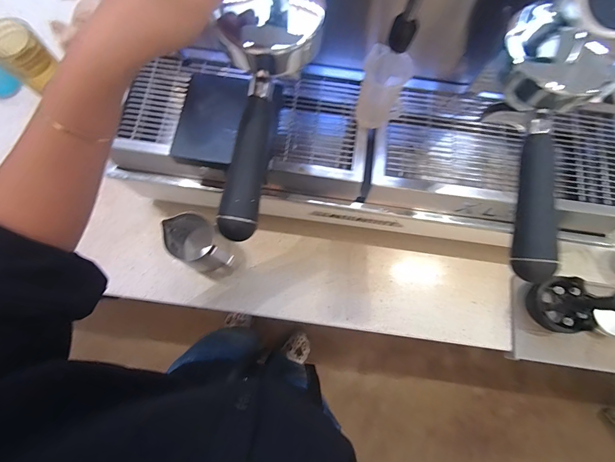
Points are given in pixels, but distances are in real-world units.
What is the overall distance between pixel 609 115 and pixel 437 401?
1074mm

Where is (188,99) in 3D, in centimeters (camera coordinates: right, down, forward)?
(-15.2, -16.7, 39.6)

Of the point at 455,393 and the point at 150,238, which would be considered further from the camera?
the point at 455,393

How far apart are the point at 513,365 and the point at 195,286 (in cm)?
125.7

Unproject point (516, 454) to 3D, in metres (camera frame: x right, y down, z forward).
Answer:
(0.751, 0.801, 1.116)

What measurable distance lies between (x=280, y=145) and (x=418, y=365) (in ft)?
3.573

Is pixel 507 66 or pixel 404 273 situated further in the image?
pixel 404 273

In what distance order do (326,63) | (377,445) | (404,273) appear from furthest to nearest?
(377,445) > (404,273) > (326,63)

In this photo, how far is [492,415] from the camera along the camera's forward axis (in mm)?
1145

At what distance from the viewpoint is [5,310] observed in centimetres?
20.9

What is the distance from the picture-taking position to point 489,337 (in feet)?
1.671

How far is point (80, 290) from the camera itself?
0.262 metres

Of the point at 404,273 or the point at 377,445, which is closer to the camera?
the point at 404,273

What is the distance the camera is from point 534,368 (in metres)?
1.180

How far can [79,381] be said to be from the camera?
23.6 cm

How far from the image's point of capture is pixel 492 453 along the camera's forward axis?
3.678ft

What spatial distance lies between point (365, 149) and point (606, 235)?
1.176 feet

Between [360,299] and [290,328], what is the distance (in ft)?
2.381

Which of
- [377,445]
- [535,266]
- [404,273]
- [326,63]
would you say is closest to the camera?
[535,266]

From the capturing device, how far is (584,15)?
8.46 inches

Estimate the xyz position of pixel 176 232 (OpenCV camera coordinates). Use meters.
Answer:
(-0.209, 0.002, 0.495)

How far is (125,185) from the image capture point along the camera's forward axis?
1.771ft

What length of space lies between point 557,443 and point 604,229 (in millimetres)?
1119
